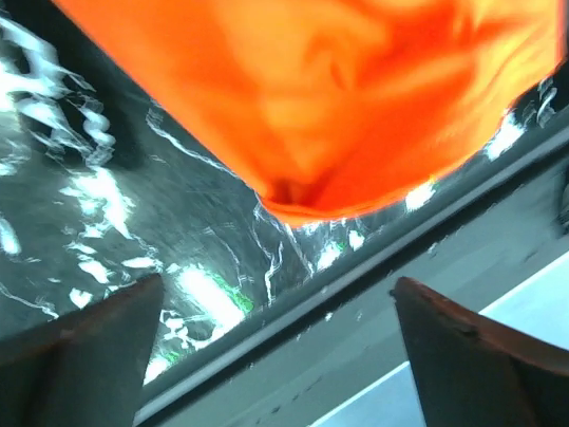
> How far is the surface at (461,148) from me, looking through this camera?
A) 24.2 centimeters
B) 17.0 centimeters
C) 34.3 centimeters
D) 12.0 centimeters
B) 17.0 centimeters
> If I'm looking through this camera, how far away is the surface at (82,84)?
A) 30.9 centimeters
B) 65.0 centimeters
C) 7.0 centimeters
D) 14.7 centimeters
D) 14.7 centimeters
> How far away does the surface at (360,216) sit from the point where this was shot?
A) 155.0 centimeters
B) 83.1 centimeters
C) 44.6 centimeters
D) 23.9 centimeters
D) 23.9 centimeters
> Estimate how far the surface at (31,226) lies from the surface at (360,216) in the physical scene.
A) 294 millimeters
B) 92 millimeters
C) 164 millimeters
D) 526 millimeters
C) 164 millimeters
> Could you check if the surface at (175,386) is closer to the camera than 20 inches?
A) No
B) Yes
B) Yes
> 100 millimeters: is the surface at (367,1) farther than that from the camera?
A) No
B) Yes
B) Yes
